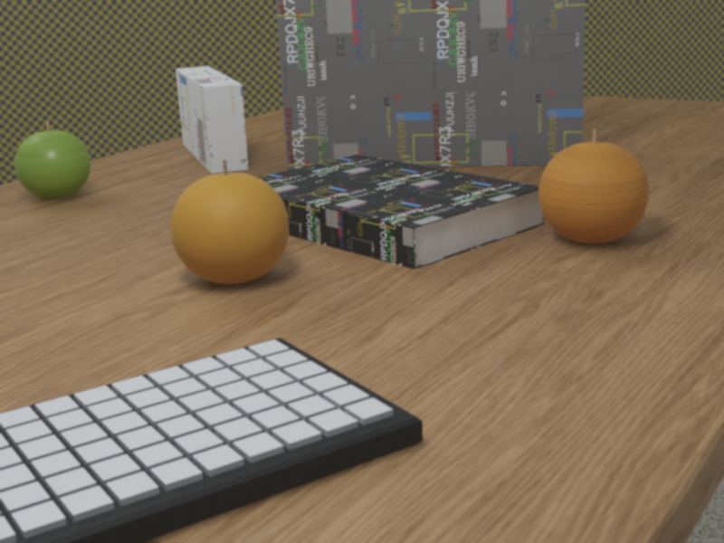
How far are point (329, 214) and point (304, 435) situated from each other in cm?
34.3

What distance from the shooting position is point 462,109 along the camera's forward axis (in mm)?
1015

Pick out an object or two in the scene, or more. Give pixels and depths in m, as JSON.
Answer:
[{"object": "box", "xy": [213, 119], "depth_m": 1.036}]

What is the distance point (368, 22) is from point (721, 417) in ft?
2.013

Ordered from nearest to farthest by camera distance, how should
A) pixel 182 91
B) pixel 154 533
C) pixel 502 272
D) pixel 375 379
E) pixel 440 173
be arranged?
pixel 154 533, pixel 375 379, pixel 502 272, pixel 440 173, pixel 182 91

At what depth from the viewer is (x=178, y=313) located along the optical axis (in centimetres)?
66.4

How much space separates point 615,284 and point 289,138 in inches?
17.99

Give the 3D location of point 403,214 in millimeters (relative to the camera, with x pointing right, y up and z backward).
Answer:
(30, 41, -754)

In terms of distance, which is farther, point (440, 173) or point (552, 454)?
point (440, 173)

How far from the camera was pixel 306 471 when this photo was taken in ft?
1.467

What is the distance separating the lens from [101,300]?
69.6cm

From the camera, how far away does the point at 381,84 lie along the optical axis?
1017mm

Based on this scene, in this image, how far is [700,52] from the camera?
15.055 ft

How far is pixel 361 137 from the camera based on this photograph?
103.6cm

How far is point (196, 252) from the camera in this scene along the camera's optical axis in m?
0.682

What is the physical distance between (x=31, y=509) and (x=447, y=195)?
46.5 cm

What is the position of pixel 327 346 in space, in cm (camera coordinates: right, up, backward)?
(-2.0, -4.3, -60.1)

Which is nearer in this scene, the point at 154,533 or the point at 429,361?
the point at 154,533
